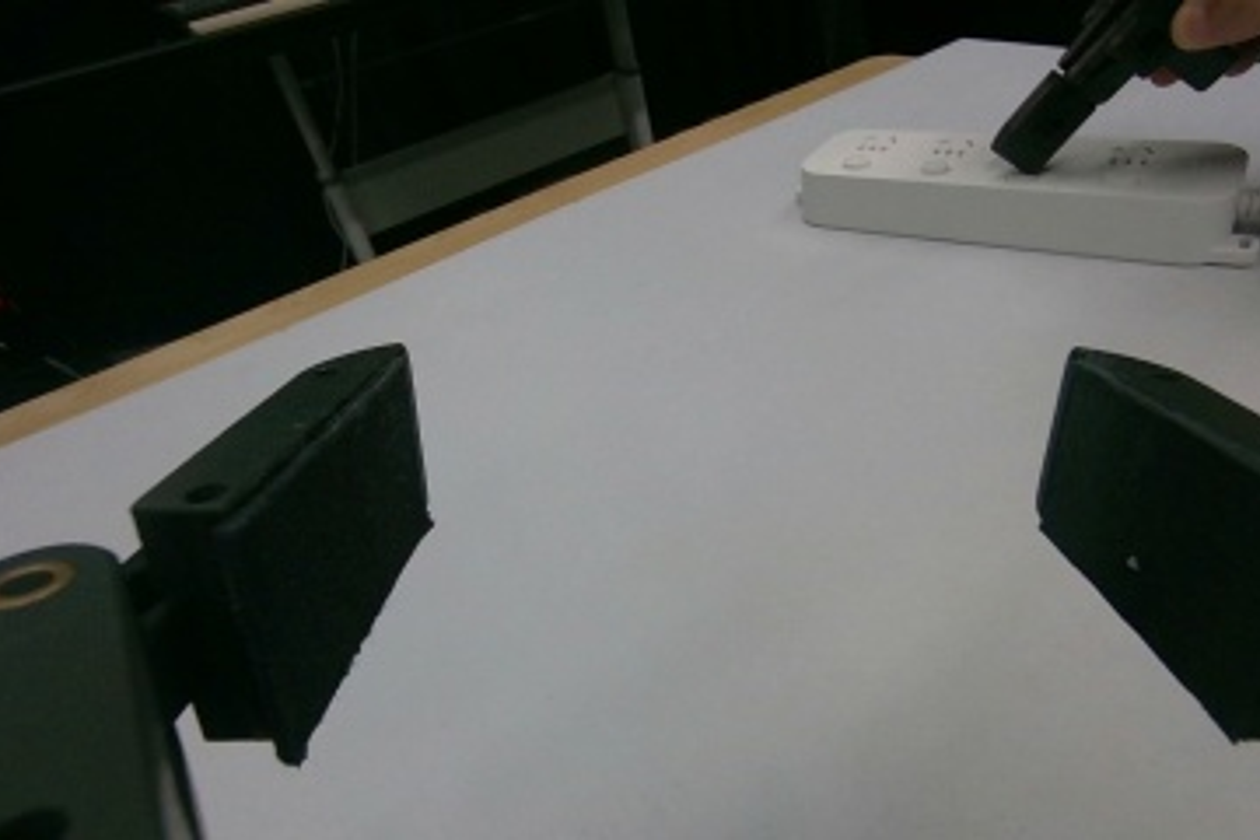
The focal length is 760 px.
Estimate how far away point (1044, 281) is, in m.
0.346
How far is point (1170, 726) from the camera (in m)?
0.183
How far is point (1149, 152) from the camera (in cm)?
35.9
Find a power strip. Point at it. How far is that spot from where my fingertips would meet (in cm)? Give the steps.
Where the fingertips would meet: pixel (747, 433), depth ~ 11.2 cm
Power strip: pixel (1128, 201), depth ~ 33.3 cm
Forward = object depth - fingertip depth = 33.3 - 11.2 = 22.1 cm
Right of the fingertips ~ 18.8 cm
Down from the fingertips ~ -9.9 cm
Distance = sqrt(forward**2 + right**2 + down**2) = sqrt(22.1**2 + 18.8**2 + (-9.9)**2) = 30.7 cm
